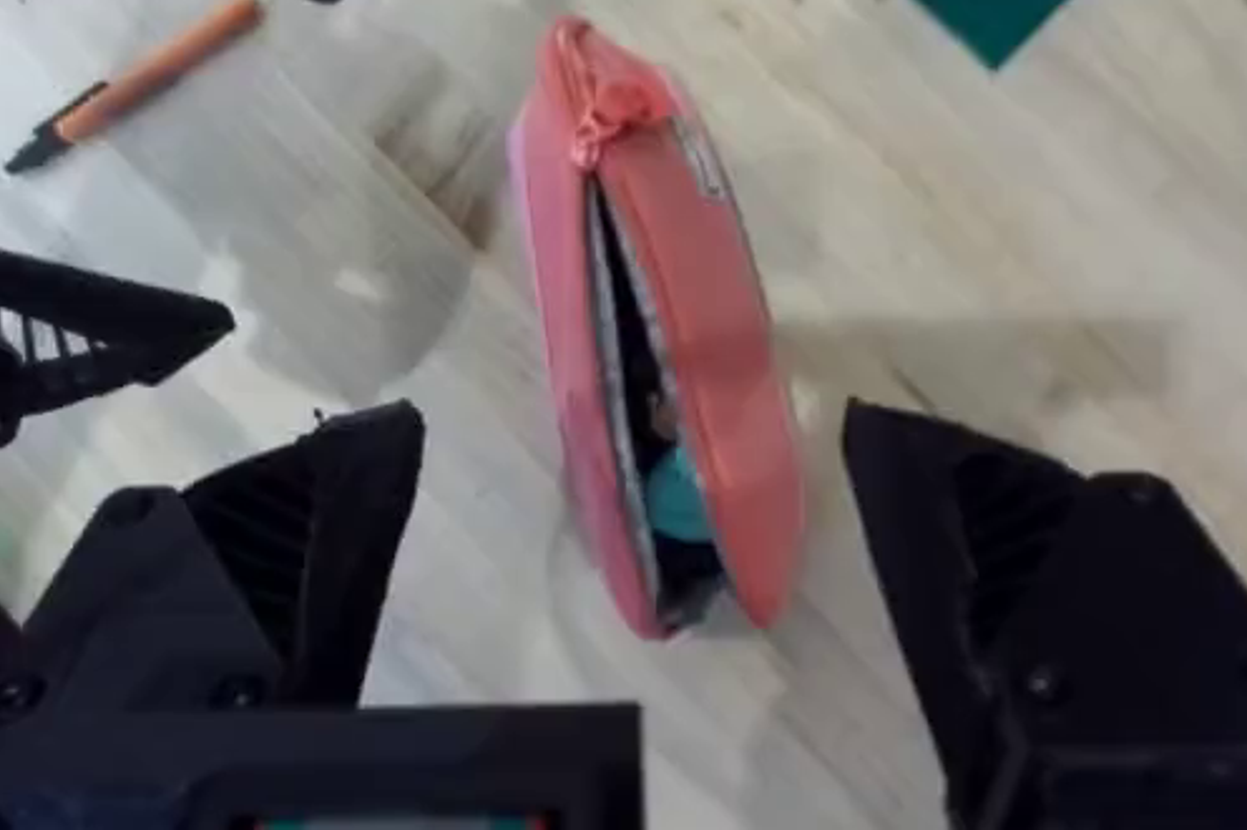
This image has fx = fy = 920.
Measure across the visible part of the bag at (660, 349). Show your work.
Physical span ≈ 21.6 cm
Endpoints: (597, 33), (711, 600)
Apparent span = √((711 - 597)² + (600 - 33)²) = 578 px
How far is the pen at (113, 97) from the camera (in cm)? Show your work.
Physical span ≈ 14.7 cm
Endpoints: (6, 169), (257, 2)
Apparent span = √((257 - 6)² + (169 - 2)²) = 301 px
Depth = focal length · physical span / apparent span = 920 · 14.7 / 301 = 44.9 cm
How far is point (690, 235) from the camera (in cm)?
30.8
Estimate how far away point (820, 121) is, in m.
0.38
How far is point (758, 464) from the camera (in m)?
0.32
